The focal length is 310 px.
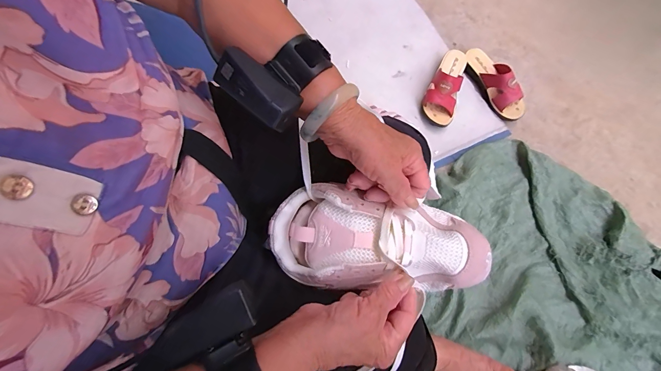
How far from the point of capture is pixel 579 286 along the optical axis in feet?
2.309

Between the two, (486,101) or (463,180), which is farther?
(486,101)

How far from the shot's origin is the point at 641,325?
2.221 ft

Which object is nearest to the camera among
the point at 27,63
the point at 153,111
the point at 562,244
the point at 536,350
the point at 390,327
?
the point at 27,63

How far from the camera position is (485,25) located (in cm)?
95.2

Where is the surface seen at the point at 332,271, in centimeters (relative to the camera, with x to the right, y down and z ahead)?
(0.2, 8.3, 30.3)

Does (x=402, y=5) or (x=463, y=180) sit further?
(x=402, y=5)

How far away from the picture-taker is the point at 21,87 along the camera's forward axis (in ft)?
0.525

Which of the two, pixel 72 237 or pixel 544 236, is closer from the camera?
pixel 72 237

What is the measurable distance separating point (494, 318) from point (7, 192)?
77.0 cm

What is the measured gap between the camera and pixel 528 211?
77.2 centimetres

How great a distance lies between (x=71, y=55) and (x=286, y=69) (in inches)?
5.56

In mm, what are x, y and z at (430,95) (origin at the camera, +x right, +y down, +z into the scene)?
(253, -228, 800)

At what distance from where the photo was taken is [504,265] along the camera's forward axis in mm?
719

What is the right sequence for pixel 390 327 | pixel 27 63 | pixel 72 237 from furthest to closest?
pixel 390 327, pixel 72 237, pixel 27 63

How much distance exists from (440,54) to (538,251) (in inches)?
22.89

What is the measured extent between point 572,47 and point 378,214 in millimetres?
966

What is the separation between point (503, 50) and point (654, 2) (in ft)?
1.776

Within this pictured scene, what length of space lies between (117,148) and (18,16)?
76 millimetres

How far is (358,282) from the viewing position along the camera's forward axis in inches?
12.55

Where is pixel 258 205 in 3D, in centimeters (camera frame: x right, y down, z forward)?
(-9.4, 2.7, 41.3)

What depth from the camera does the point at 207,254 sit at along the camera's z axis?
304mm

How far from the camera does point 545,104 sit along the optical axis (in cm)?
85.8
